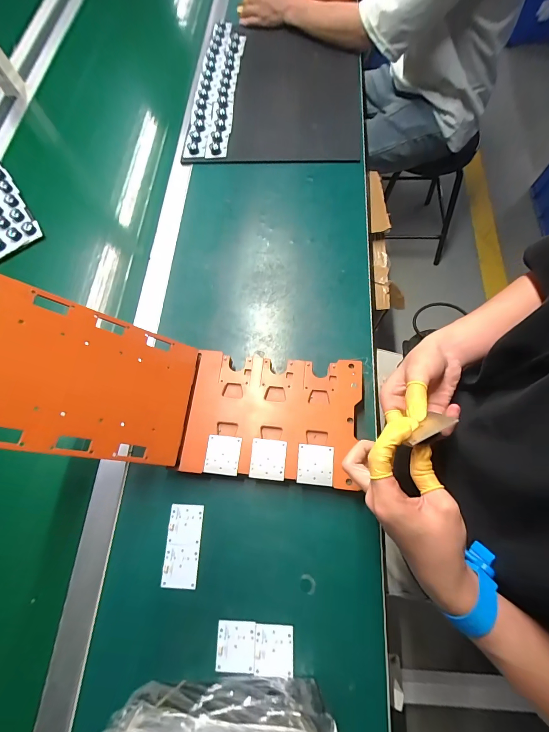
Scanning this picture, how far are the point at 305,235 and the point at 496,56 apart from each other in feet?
2.166

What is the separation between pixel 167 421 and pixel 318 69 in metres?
0.890

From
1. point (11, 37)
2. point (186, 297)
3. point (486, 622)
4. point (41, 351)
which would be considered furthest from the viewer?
point (11, 37)

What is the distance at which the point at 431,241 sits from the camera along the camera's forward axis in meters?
1.311

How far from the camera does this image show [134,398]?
1.195 ft

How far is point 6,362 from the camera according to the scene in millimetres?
289

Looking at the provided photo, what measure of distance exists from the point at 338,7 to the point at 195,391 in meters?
0.852

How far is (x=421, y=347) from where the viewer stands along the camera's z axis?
1.157ft

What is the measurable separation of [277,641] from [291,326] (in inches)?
16.05

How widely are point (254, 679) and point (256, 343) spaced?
41.0 centimetres

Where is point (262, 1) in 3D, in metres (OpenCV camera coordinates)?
(-0.027, -0.835, 0.698)

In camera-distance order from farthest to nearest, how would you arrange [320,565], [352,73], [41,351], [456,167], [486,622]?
[456,167], [352,73], [320,565], [41,351], [486,622]

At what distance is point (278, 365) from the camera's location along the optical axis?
0.469 m

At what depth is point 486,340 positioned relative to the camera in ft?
1.125

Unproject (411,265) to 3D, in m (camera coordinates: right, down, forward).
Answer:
(0.607, -0.444, 1.350)

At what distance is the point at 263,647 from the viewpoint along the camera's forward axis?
0.351m

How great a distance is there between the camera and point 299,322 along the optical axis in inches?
19.40

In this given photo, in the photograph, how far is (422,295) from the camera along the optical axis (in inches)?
53.56

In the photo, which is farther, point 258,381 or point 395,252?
point 395,252

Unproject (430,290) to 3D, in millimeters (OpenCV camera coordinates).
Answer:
(697, -339, 1362)

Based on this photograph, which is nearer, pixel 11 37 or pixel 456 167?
pixel 456 167

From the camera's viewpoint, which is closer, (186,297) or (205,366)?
(205,366)

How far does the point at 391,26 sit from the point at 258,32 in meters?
0.318
